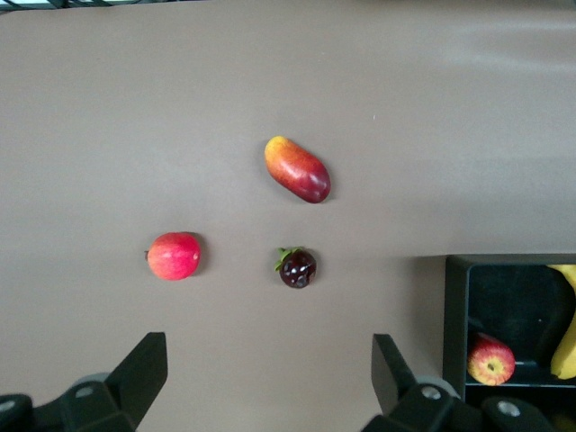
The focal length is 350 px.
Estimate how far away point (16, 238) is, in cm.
61.5
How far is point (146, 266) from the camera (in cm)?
60.3
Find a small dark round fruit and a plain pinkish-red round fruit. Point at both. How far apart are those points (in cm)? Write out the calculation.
Small dark round fruit: at (297, 267), depth ≈ 53.4 cm
Plain pinkish-red round fruit: at (174, 256), depth ≈ 52.9 cm
Offset in the image plane ≈ 18.8 cm
Depth offset = 53.4 - 52.9 = 0.5 cm
Total distance = √(offset in the image plane² + depth offset²) = √(18.8² + 0.5²) = 18.8 cm
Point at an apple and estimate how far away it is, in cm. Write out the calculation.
Pixel: (490, 360)
Edges: (484, 383), (498, 341)
Apparent span = √((498 - 484)² + (383 - 341)²) = 44 px
Physical span ≈ 6.4 cm
Distance = focal length · physical span / apparent span = 350 · 6.4 / 44 = 50.9 cm
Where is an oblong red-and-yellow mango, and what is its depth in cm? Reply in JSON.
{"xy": [298, 169], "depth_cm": 51.4}
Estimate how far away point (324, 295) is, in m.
0.586
